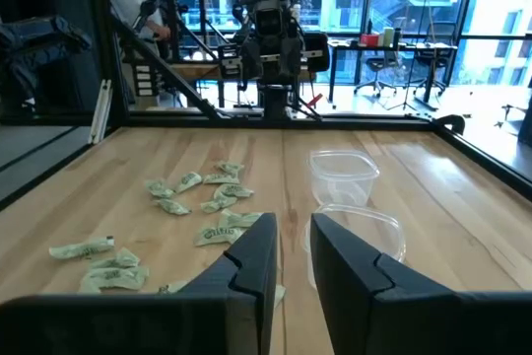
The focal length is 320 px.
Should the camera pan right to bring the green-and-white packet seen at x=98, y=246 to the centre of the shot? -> no
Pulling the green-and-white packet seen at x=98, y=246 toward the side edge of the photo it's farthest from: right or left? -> right
